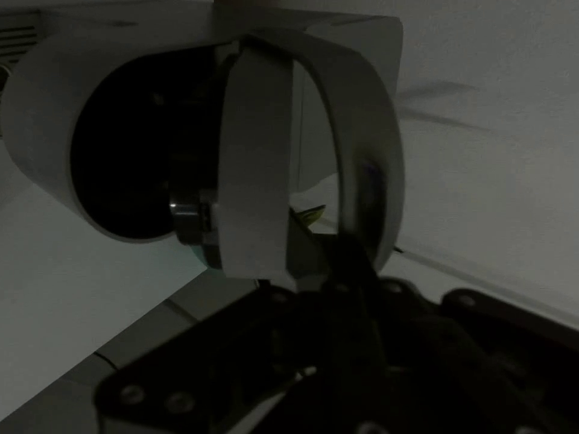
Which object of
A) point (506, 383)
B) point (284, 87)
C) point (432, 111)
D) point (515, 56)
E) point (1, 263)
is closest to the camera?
point (506, 383)

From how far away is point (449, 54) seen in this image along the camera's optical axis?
0.640m

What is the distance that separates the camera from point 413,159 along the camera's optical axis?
2.514 feet

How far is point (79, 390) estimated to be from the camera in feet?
3.226

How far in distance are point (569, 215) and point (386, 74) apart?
43.5 cm

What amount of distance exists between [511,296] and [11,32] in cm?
79.6

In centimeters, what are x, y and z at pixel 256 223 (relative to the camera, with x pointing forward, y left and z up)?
(18.9, 1.5, -0.3)

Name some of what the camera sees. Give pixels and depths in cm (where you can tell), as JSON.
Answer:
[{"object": "curved handle band", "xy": [371, 114]}, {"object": "dark chamber", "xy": [125, 151], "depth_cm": 22.8}]

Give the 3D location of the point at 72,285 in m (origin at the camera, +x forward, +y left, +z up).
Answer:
(0.549, 0.277, -0.087)

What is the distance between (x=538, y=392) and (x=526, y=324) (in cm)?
1.6

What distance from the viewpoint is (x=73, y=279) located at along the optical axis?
54.6 cm

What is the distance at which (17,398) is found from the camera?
54.7 centimetres

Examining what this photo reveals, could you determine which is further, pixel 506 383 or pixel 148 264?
pixel 148 264

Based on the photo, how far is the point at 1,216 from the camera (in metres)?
0.451

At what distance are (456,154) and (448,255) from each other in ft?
0.660

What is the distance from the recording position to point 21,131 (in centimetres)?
24.9

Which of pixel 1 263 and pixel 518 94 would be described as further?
pixel 518 94

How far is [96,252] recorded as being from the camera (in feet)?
1.835
